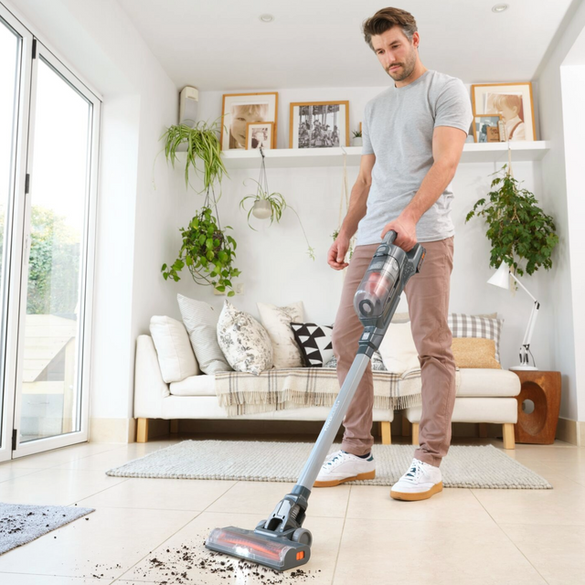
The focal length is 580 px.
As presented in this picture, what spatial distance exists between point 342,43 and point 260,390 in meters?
2.14

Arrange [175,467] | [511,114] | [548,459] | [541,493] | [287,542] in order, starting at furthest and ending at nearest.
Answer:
[511,114], [548,459], [175,467], [541,493], [287,542]

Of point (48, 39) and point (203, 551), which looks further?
point (48, 39)

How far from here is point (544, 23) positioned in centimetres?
327

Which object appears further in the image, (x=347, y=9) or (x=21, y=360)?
(x=347, y=9)

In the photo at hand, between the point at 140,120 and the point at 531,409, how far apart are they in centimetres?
288

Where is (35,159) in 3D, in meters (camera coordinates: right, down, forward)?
(-1.20, -0.62, 2.70)

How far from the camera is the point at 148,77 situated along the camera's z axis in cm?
353

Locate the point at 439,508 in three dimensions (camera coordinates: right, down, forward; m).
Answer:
(0.41, 0.61, 1.62)

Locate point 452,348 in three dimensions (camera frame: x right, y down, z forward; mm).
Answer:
(874, 306, 3158)

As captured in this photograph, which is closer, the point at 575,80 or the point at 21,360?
the point at 21,360

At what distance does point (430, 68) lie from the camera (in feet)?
12.6

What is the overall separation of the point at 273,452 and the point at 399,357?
870mm

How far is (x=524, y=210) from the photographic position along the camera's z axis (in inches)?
140

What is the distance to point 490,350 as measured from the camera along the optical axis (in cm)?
321

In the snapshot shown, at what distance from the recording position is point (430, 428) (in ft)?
5.91

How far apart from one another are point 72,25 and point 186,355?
170 centimetres

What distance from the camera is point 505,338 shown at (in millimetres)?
3838

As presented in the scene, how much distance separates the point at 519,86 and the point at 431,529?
3.42 metres

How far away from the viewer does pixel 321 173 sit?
162 inches

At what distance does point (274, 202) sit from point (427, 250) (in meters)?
2.29

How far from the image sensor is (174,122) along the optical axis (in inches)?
159

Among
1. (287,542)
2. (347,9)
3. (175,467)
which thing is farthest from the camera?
(347,9)
